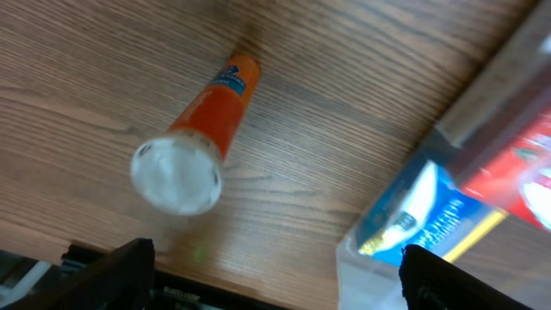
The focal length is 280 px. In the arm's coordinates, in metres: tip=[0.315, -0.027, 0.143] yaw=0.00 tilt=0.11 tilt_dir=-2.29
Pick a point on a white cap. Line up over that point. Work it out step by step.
White cap: pixel (175, 166)
Spot straight below the gripper: (290, 101)
Error right in the picture ≈ -0.037 m
Error up in the picture ≈ 0.024 m (measured parallel to the ground, though from here the point appears below the landing spot)
Picture right, in the arm's axes = (cos(yaw), sin(yaw)) = (cos(0.00), sin(0.00)) = (1.000, 0.000)
Picture up, in the arm's axes = (-sin(yaw), cos(yaw)) = (0.000, 1.000)
Move = error right * picture right + error up * picture up = -0.037 * (1.000, 0.000) + 0.024 * (0.000, 1.000) = (-0.037, 0.024) m
Target = tip + move = (0.315, -0.027) + (-0.037, 0.024) = (0.278, -0.003) m
Distance to move = sqrt((-0.037)^2 + 0.024^2) = 0.044 m
Already lined up (within 0.02 m)? 0.044 >= 0.02, so no
